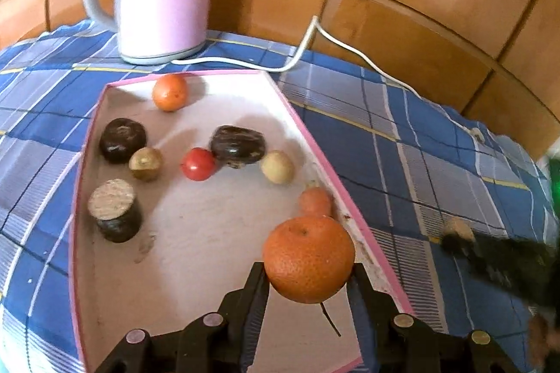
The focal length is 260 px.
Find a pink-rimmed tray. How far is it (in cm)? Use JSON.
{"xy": [206, 244], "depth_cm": 16.7}
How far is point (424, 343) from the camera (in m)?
0.060
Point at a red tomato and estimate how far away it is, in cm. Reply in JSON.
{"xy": [197, 164], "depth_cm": 18.1}
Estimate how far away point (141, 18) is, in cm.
23.4
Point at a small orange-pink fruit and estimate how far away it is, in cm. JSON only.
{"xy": [315, 202], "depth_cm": 19.4}
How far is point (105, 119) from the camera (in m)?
0.196
